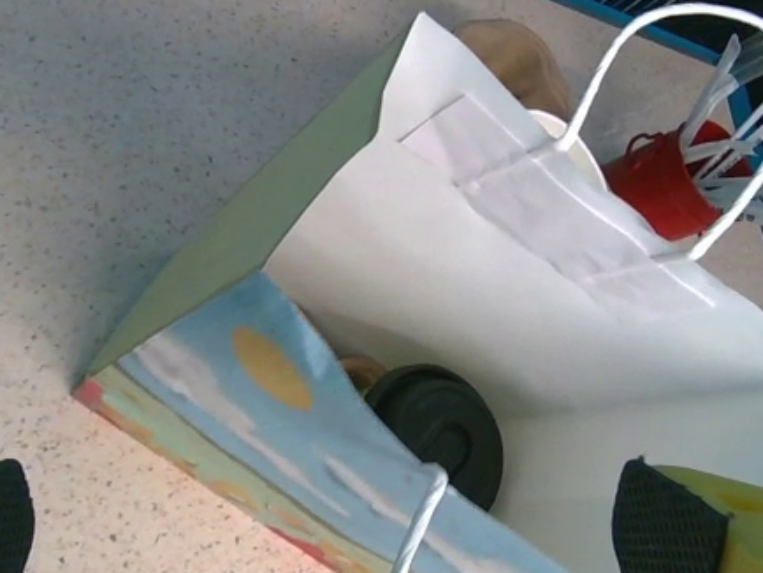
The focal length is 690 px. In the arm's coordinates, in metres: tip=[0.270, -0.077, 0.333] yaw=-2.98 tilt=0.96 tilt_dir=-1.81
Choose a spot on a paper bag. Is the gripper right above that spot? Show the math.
Paper bag: at (559, 301)
Spot straight below the gripper: (24, 509)
Offset right in the picture ≈ 0.186 m
Offset up in the picture ≈ 0.088 m
Picture right, in the arm's axes = (cos(yaw), sin(yaw)) = (cos(-2.98), sin(-2.98)) = (-0.987, -0.161)
Picture up, in the arm's axes = (-sin(yaw), cos(yaw)) = (0.161, -0.987)
Move = offset right × picture right + offset up × picture up = 0.186 × (-0.987, -0.161) + 0.088 × (0.161, -0.987) = (-0.169, -0.117) m
New position = tip + move = (0.270, -0.077) + (-0.169, -0.117) = (0.101, -0.194) m
Length of the move = √((-0.169)² + (-0.117)²) = 0.206 m
Lined up (within 0.02 m)? 0.206 ≥ 0.02, so no
